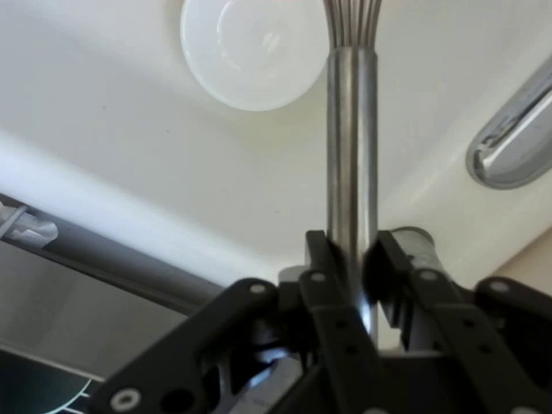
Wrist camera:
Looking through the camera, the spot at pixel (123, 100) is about 0.383 meters away.
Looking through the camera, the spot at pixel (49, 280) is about 0.264 meters away.
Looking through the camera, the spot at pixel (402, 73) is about 0.384 meters away.
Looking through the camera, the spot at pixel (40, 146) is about 0.291 meters away.
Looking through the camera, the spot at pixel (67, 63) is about 0.379 meters away.
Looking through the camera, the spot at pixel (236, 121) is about 0.439 meters away.
